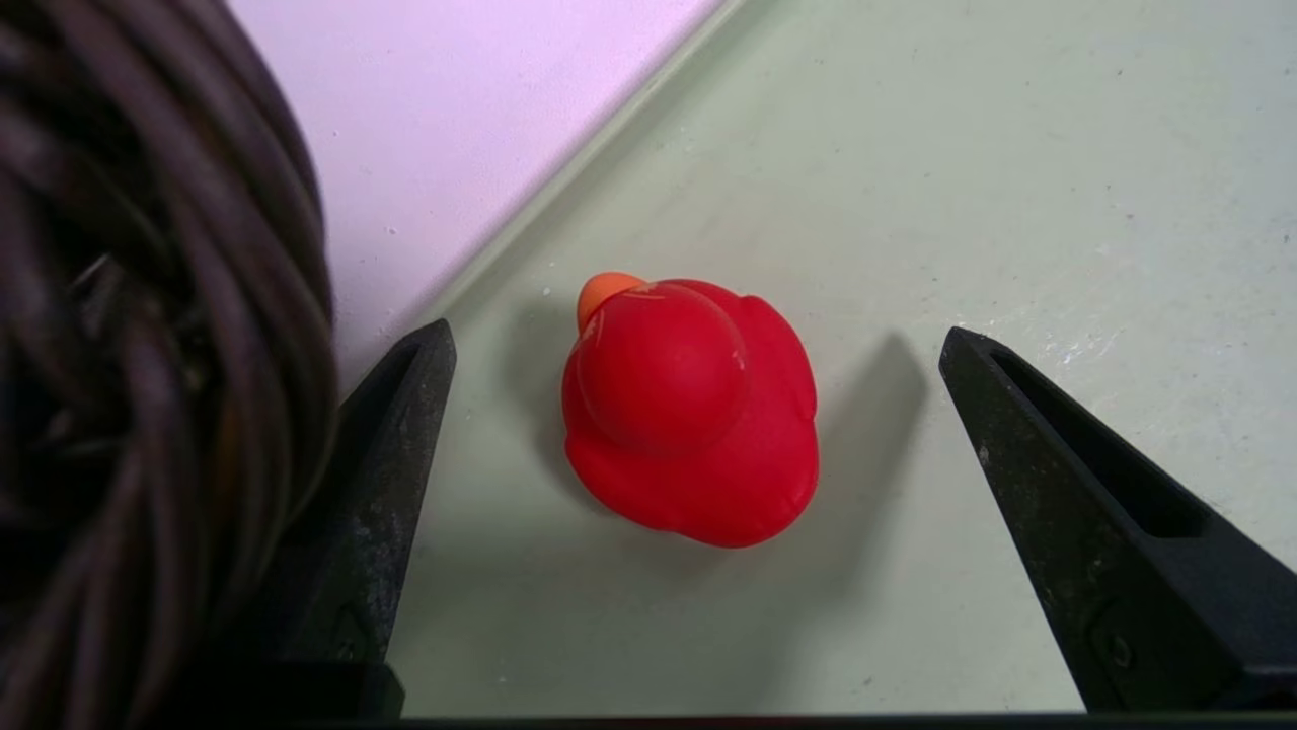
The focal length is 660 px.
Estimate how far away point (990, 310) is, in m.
0.14
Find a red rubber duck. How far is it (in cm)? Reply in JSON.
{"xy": [686, 376], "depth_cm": 9.4}
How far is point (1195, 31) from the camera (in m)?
0.14
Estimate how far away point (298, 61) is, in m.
0.14
